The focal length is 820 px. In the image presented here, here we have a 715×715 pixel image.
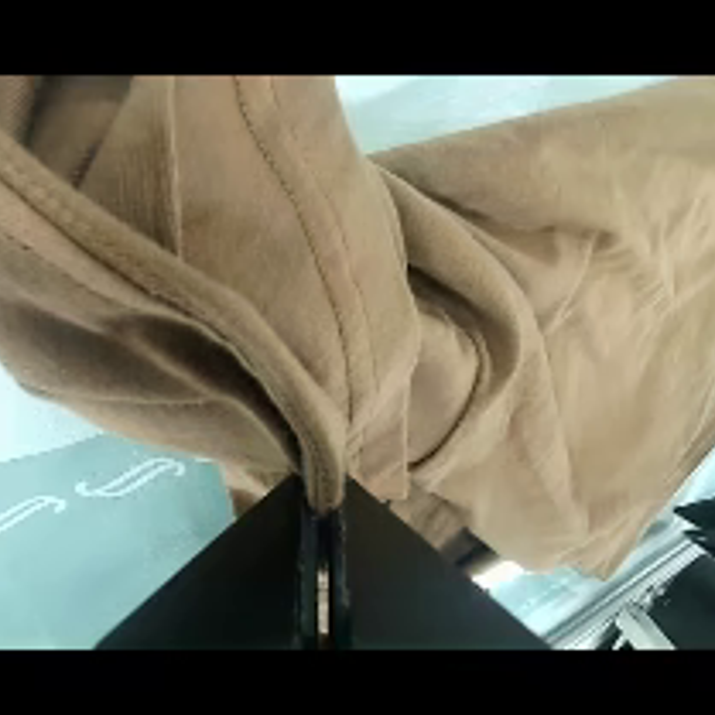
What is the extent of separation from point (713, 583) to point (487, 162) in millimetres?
629

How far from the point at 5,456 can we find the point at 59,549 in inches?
1.59

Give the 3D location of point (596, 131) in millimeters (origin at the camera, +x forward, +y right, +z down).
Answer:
(270, 77, -73)

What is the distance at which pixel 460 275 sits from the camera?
0.748 ft

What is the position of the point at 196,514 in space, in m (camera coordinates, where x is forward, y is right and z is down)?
(0.256, -0.050, 0.049)

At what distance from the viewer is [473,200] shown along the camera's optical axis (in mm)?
243

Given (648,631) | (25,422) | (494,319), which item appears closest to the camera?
(25,422)

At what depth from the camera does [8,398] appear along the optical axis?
0.188 m

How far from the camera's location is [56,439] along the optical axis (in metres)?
0.204

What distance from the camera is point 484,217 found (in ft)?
0.817

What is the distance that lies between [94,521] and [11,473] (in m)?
0.035

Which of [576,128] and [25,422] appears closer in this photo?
[25,422]

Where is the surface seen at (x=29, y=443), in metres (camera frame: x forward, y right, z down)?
(0.199, -0.080, 0.021)

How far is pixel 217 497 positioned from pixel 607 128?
0.574ft

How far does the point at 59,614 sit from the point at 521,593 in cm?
32.6

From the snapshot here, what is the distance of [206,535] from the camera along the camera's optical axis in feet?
0.867

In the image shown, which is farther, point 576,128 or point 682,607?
point 682,607

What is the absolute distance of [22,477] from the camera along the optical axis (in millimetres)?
202

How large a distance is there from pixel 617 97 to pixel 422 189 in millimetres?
93

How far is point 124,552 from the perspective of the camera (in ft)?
0.796

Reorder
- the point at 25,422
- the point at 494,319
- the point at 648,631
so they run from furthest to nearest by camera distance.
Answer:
the point at 648,631, the point at 494,319, the point at 25,422

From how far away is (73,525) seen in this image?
0.223 meters

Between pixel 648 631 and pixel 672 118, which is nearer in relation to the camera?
pixel 672 118
